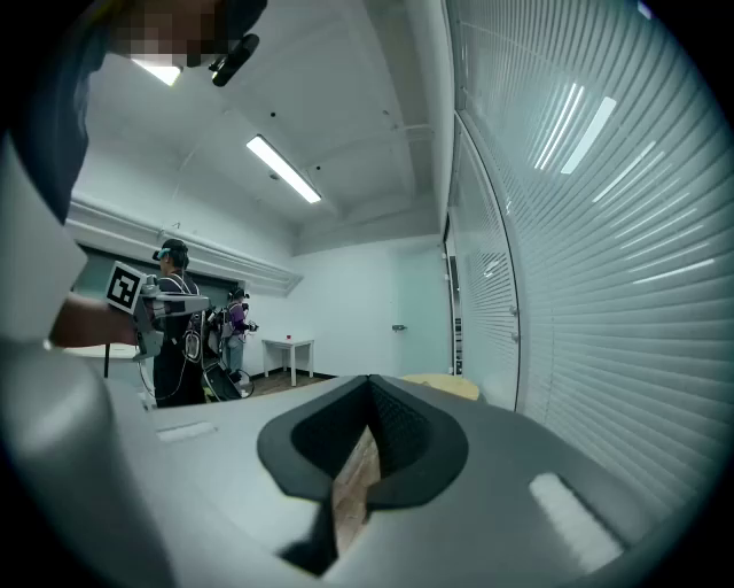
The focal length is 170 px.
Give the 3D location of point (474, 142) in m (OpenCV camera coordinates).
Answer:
(0.548, -0.777, 0.660)

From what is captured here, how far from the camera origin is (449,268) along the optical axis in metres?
2.448

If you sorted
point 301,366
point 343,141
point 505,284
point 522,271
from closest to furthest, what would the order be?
point 522,271, point 505,284, point 343,141, point 301,366

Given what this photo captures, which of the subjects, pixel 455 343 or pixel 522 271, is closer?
pixel 522 271

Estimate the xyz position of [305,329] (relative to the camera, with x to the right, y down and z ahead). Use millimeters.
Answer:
(-1220, 719, 3153)

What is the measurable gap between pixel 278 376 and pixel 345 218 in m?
3.214

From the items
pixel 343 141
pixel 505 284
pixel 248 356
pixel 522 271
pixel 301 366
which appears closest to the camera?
pixel 522 271

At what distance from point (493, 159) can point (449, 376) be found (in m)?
1.341

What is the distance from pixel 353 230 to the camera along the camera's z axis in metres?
3.052

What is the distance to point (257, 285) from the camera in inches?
108.93

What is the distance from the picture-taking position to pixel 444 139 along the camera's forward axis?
1.089 meters

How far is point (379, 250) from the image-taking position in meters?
2.848

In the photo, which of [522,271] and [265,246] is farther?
[265,246]

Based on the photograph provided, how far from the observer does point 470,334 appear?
129.1 centimetres

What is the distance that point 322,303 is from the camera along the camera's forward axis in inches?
121.45

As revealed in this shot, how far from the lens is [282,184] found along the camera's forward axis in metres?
2.309

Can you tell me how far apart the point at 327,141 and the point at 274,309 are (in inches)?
114.74

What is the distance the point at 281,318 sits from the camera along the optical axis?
3240mm

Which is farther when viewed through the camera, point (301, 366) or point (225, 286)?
point (301, 366)

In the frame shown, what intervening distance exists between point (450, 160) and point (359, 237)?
6.759ft

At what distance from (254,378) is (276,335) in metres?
0.899

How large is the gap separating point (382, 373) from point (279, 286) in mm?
2527

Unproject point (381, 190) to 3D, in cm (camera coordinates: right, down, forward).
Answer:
(20.1, -175.5, 275.6)
